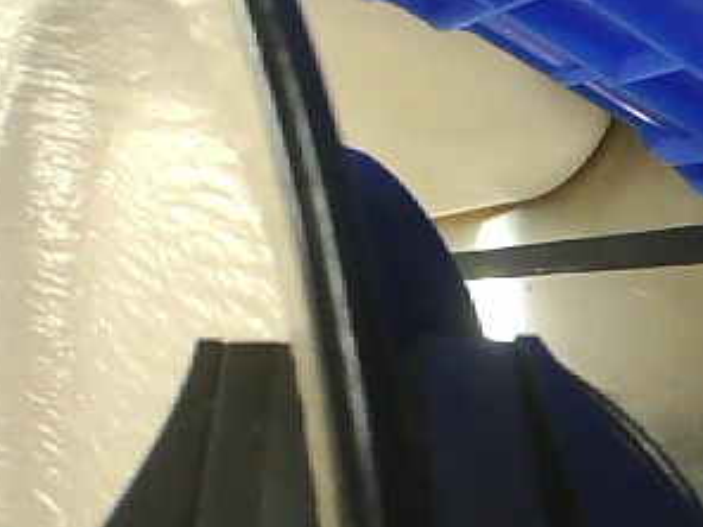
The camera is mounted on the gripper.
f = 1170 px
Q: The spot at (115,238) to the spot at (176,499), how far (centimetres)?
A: 12.1 cm
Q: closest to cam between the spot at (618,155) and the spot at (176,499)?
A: the spot at (176,499)
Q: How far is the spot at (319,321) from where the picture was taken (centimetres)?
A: 9.3 cm
